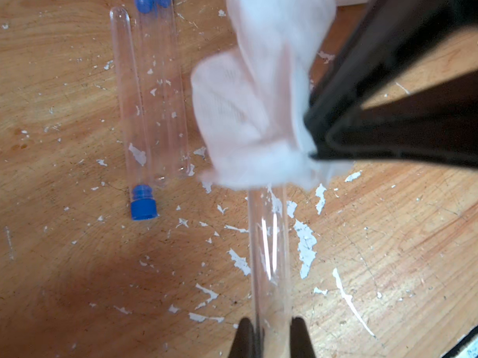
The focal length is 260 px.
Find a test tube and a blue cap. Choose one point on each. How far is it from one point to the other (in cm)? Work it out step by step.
Test tube: pixel (138, 157), depth ≈ 19.1 cm
Blue cap: pixel (144, 209), depth ≈ 17.5 cm
Gap across the image ≈ 3.6 cm
Depth gap = 19.1 - 17.5 = 1.6 cm
Straight-line distance = sqrt(gap across the image^2 + depth gap^2) = sqrt(3.6^2 + 1.6^2) = 3.9 cm
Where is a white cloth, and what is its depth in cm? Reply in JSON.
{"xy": [279, 14], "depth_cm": 9.1}
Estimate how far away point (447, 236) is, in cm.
21.4
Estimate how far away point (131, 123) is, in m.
0.195
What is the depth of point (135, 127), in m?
0.196
